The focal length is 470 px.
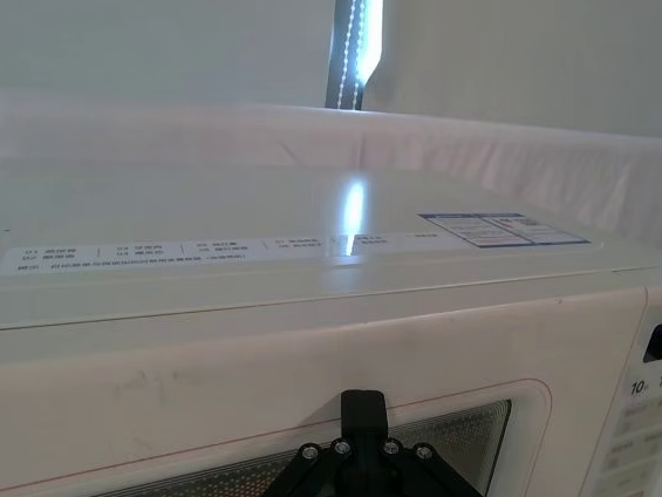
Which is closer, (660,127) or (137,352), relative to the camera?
(137,352)

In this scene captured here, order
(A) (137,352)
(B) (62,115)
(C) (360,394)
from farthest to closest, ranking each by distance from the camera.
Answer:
(B) (62,115)
(C) (360,394)
(A) (137,352)

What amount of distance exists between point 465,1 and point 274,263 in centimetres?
74.3

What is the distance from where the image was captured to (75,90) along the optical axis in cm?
59.5

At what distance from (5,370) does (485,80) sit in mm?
867

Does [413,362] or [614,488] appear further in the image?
[614,488]

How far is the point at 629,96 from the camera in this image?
103.6 cm

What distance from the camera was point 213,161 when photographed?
454 millimetres

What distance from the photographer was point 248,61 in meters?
0.674

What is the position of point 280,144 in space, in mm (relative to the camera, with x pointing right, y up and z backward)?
(-52, 108, -483)

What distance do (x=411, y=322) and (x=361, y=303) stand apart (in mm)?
21

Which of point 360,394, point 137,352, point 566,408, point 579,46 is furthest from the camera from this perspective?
point 579,46

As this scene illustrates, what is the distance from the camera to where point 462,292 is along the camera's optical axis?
201 millimetres

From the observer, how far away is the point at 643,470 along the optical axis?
29.5 cm

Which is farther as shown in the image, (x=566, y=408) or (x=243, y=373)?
(x=566, y=408)

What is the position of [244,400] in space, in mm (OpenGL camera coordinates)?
(-31, -54, -166)

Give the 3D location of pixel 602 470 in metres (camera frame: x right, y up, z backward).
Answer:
(0.161, -0.131, -0.274)

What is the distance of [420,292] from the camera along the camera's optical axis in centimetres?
19.6

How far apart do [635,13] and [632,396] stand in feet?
3.357

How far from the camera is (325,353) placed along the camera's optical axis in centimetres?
17.0

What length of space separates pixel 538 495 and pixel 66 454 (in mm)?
234

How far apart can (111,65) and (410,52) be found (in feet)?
1.493

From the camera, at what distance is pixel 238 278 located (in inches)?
7.57
